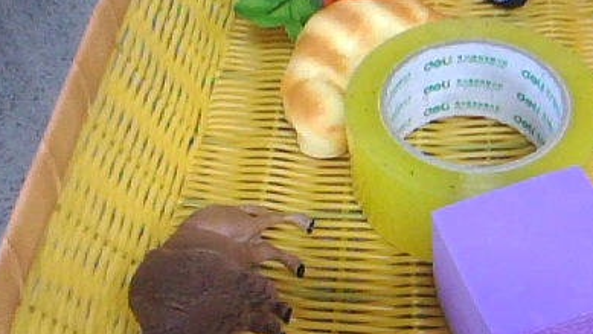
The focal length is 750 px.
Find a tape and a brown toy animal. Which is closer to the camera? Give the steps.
Tape: at (493, 69), depth ~ 35.2 cm
Brown toy animal: at (198, 292), depth ~ 27.7 cm
Depths: 27.7 < 35.2
Closer to the camera: brown toy animal
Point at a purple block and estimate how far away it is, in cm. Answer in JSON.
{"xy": [546, 290], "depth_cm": 24.6}
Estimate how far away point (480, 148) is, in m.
0.370
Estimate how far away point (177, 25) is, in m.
0.367
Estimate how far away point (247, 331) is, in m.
0.291
